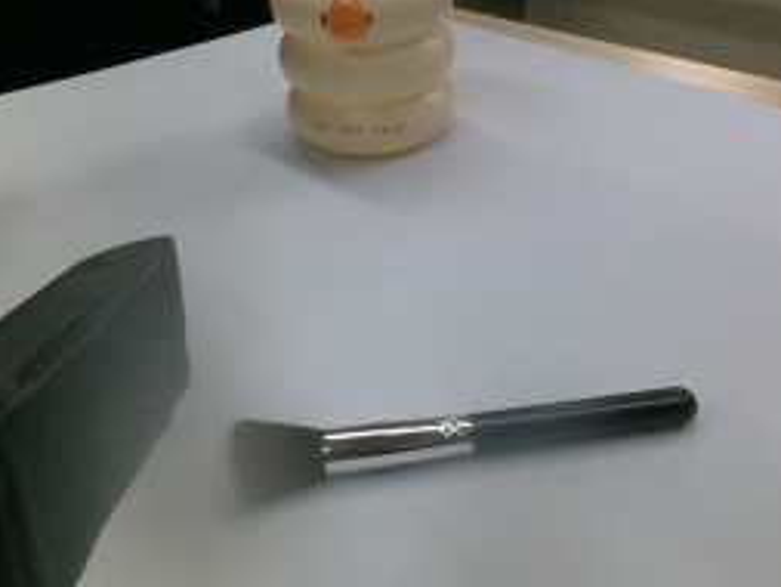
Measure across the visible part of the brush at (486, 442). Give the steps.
Physical size ≈ 14.0 cm
Edges: (236, 463), (679, 427)
Size in pixels = √((679 - 236)² + (463 - 427)²) = 444 px
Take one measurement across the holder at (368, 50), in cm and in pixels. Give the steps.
Physical size ≈ 9.6 cm
Edges: (279, 54), (452, 54)
Size in pixels = 452 - 279 = 173 px
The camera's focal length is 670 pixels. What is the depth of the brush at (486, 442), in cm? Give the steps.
Distance = focal length × physical size / size in pixels = 670 × 14.0 / 444 = 21.1 cm
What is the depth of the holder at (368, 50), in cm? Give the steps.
Distance = focal length × physical size / size in pixels = 670 × 9.6 / 173 = 37.2 cm
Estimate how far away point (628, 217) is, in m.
0.318
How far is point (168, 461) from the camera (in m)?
0.210
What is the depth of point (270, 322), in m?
0.266
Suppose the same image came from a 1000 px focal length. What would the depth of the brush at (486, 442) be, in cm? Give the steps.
Distance = focal length × physical size / size in pixels = 1000 × 14.0 / 444 = 31.5 cm
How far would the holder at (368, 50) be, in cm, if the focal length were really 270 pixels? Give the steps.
Distance = focal length × physical size / size in pixels = 270 × 9.6 / 173 = 15.0 cm
